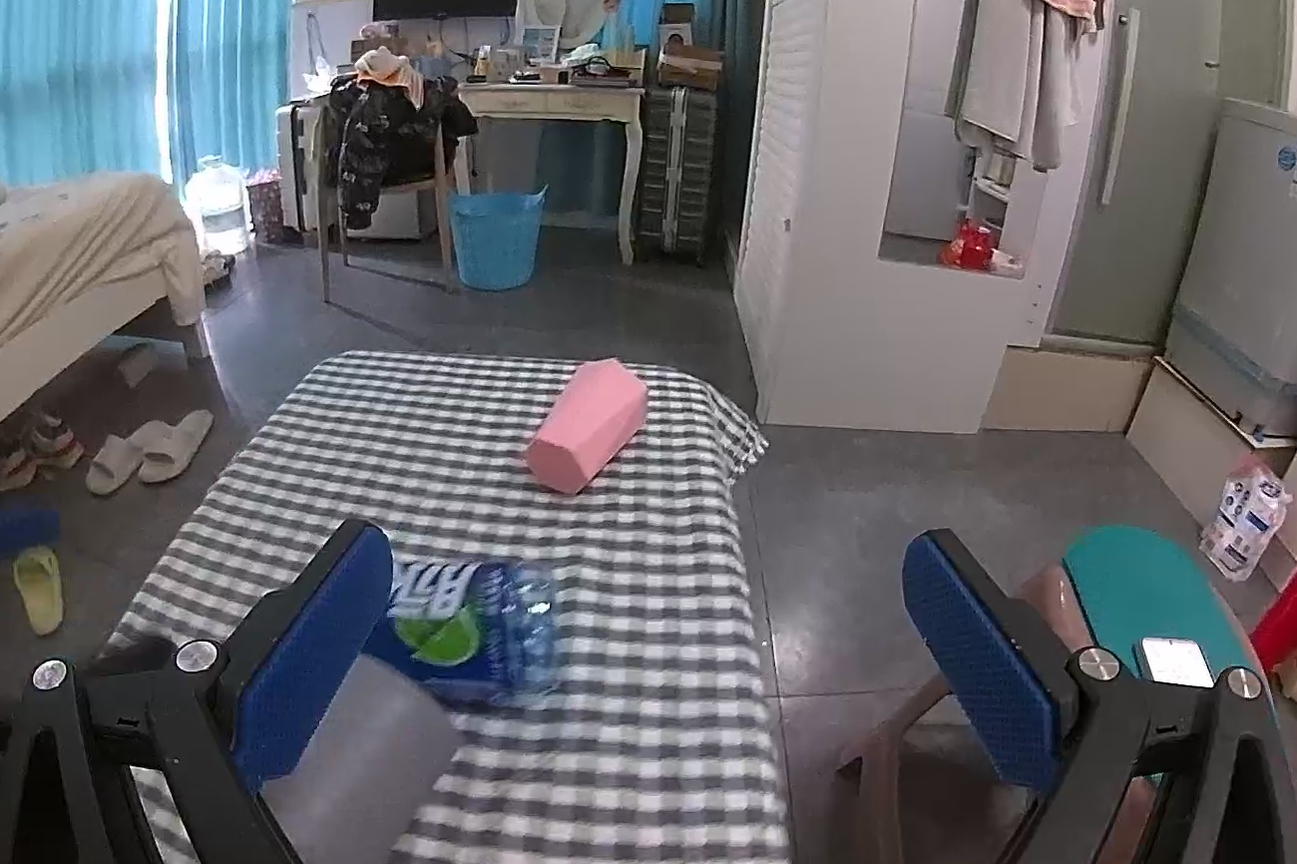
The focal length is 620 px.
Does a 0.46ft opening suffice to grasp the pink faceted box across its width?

yes

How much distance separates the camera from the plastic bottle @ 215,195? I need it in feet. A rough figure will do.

about 7ft

